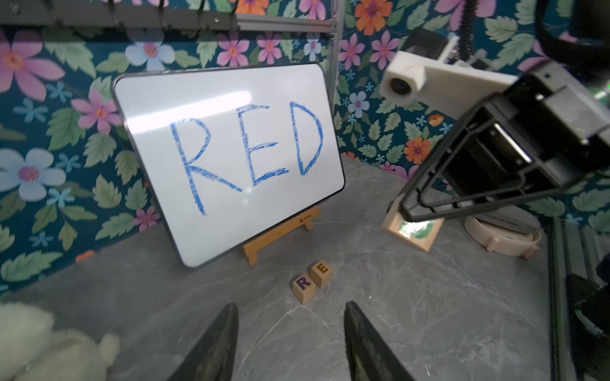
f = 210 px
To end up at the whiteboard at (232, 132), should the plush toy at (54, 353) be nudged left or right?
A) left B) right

B)

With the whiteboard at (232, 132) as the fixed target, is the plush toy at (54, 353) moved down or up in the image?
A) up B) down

A)

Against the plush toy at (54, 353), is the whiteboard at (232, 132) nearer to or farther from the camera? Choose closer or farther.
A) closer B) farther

B)

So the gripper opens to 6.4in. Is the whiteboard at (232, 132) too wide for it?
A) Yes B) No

A)

